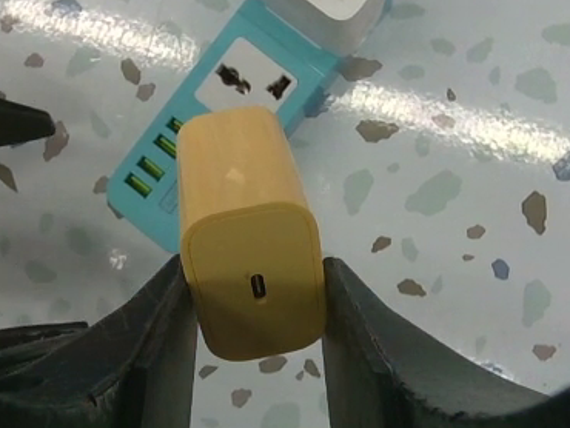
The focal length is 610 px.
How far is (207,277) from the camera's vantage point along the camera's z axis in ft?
0.395

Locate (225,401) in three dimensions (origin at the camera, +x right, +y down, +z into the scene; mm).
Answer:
(-29, 92, 298)

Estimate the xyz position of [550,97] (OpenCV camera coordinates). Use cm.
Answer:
(12.2, -5.4, 28.0)

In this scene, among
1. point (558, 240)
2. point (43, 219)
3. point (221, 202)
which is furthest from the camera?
point (43, 219)

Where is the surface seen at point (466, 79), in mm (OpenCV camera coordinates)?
(84, -63, 283)

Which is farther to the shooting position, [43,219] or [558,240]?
[43,219]

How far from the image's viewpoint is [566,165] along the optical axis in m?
0.281

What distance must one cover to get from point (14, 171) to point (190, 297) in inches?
8.51

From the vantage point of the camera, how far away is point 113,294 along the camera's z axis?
301 millimetres

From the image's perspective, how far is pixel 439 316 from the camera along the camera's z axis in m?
0.288

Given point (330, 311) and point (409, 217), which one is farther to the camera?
point (409, 217)

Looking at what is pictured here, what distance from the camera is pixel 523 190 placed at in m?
0.283

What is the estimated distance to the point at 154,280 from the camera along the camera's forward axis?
0.124m

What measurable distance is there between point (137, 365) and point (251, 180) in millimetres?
49

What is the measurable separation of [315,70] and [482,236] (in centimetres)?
11.0

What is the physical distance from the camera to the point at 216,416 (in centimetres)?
29.9

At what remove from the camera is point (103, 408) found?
65mm

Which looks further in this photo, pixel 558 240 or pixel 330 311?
pixel 558 240

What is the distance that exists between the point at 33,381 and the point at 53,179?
9.71 inches

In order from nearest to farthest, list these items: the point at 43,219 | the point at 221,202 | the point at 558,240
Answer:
the point at 221,202
the point at 558,240
the point at 43,219

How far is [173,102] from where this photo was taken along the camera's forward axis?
0.868 feet

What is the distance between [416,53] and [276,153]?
17.8 centimetres
